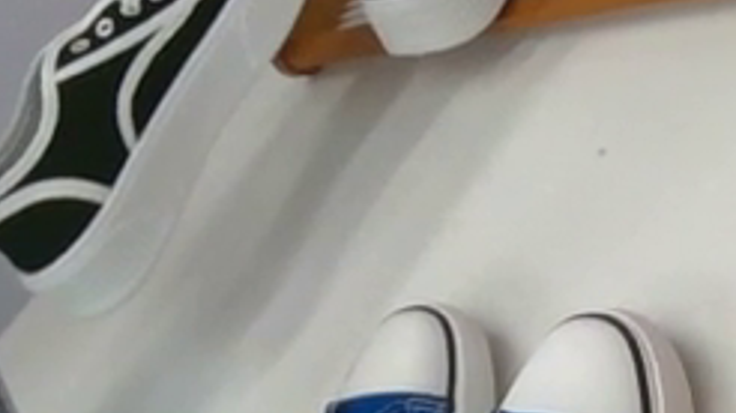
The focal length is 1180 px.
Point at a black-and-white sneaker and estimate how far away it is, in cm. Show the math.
Location: (130, 94)
Edge pixels: (67, 30), (222, 121)
Size in the image = sqrt((222 - 67)**2 + (121 - 30)**2) = 180 px
True size ~ 8.5 cm
Distance = focal length * true size / size in the image = 1180 * 8.5 / 180 = 55.7 cm
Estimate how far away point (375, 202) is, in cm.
65.6
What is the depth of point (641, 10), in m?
0.60
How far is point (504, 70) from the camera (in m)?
0.64
